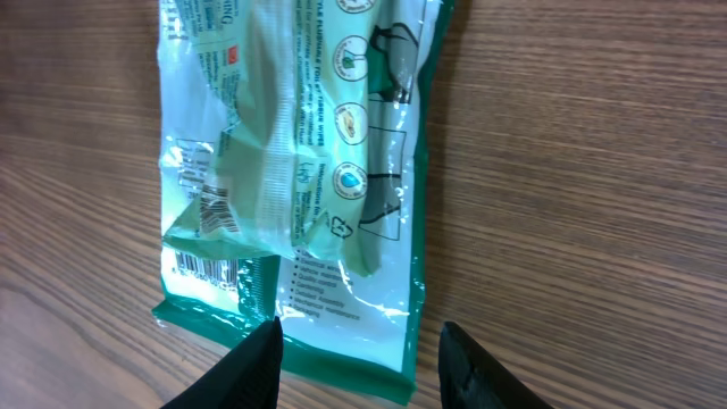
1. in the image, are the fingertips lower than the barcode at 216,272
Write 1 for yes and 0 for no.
1.
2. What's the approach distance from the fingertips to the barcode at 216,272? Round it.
0.07 metres in the pointing direction.
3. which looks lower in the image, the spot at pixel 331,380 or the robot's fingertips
In the image, the spot at pixel 331,380 appears lower than the robot's fingertips.
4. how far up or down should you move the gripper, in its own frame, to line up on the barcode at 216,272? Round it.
You'd move 0.03 metres down.
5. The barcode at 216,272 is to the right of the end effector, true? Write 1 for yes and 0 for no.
0
